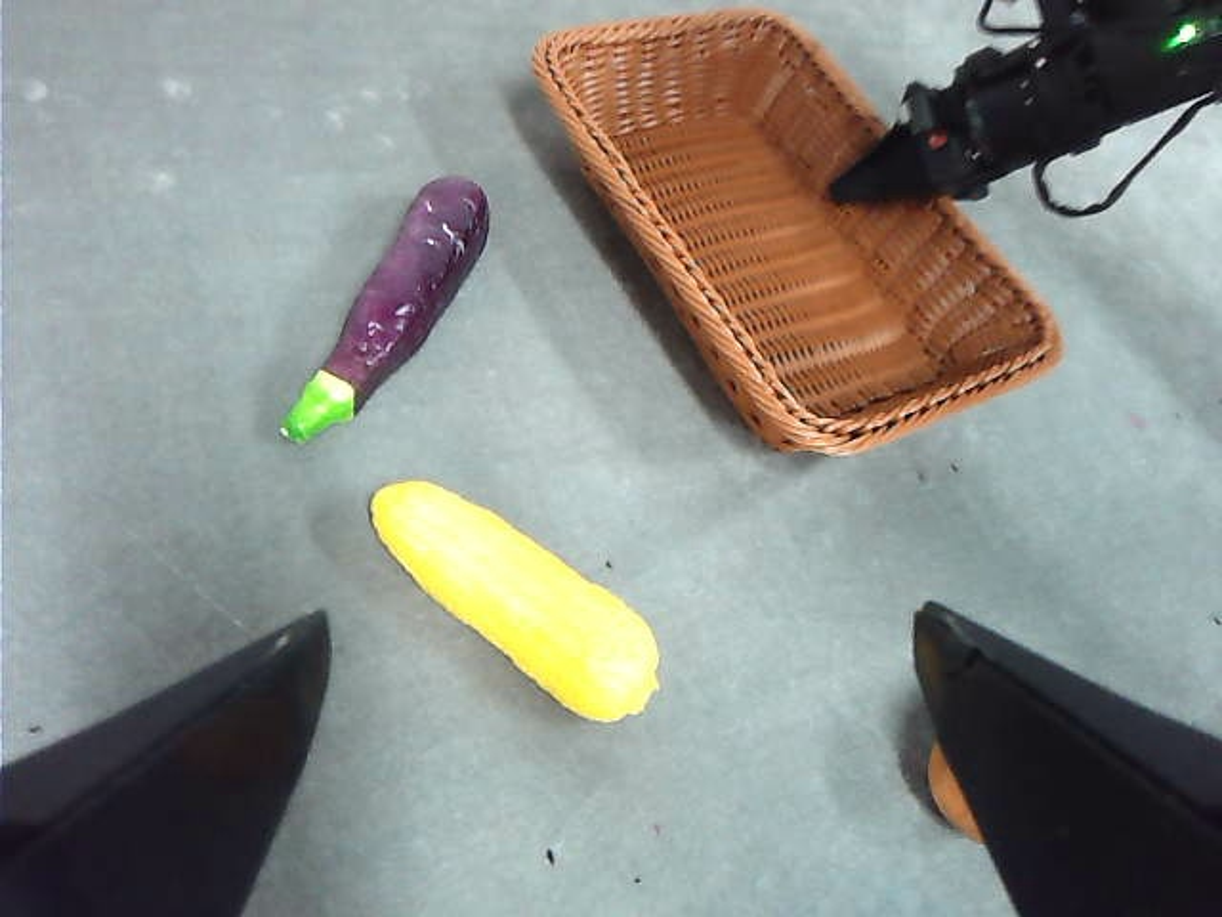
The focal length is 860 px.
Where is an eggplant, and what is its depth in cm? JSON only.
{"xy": [400, 298], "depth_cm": 39.3}
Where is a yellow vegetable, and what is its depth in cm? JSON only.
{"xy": [516, 595], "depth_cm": 32.8}
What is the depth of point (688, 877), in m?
0.330
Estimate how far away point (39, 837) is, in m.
0.073
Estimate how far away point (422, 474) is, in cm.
38.9
